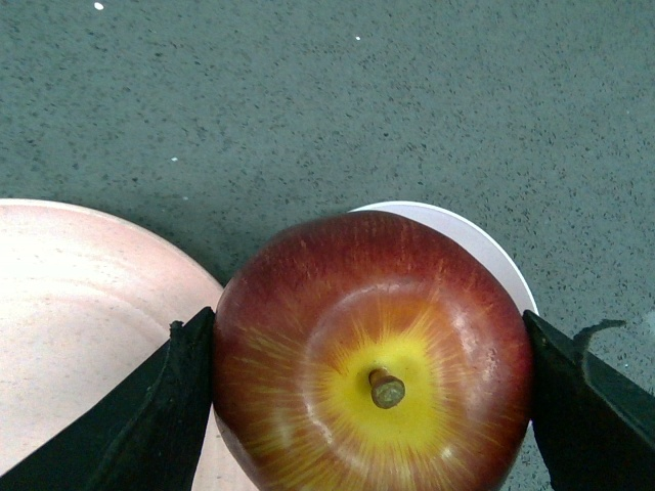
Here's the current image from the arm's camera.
Is the gap between the camera and pixel (67, 299) smaller than 8 cm? Answer yes or no.
Answer: no
Pixel (394, 190) is how far from pixel (527, 147) (cm)? No need to be exact.
Answer: 10
Camera distance of pixel (529, 191) (cm)? No need to be exact.
Answer: 26
Pixel (527, 147) is less than 20 cm from camera, true? Answer yes or no.
Answer: no
Tell me if pixel (394, 190) is nearer to the camera than 50 cm. Answer yes or no.
Answer: yes
47 cm: is pixel (514, 226) farther than that from the camera? Answer yes or no.
Answer: no
